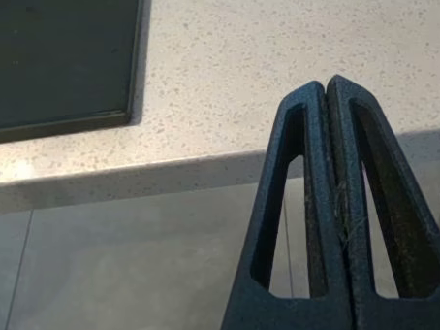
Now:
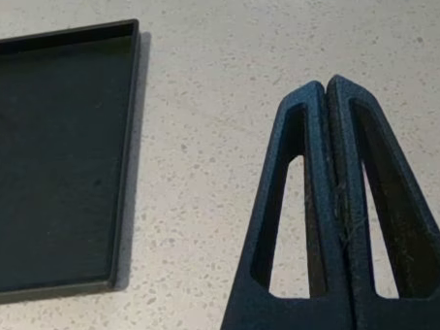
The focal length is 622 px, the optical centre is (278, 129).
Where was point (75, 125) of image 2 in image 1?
[93, 12]
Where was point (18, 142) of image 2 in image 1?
[46, 25]
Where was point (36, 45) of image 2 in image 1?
out of view
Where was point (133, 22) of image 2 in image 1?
out of view
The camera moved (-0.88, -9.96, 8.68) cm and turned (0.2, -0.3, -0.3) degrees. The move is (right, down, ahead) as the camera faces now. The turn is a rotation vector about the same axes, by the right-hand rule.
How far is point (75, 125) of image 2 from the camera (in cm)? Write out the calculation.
In image 1: (93, 12)
Lens distortion: small
Corrected for the turn = (93, 12) rotated by (-0.2, 0.3, 0.3) degrees = (97, 13)
Shift in y = 13 - 125 = -112 px
Pixels from centre = 13 - 129 = -116 px
Depth = (focal length * move down - pixels from centre * move ahead) / shift = (622 * (-9.96) - (-116) * 8.68) / (-112) = (-6195.12 - (-1006.88)) / (-112) = -5188.24 / (-112) = 46.3 cm
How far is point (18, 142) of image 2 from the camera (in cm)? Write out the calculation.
In image 1: (46, 25)
Lens distortion: small
Corrected for the turn = (46, 25) rotated by (-0.2, 0.3, 0.3) degrees = (50, 26)
Shift in y = 26 - 142 = -116 px
Pixels from centre = 26 - 129 = -103 px
Depth = (focal length * move down - pixels from centre * move ahead) / shift = (622 * (-9.96) - (-103) * 8.68) / (-116) = (-6195.12 - (-894.04)) / (-116) = -5301.08 / (-116) = 45.7 cm
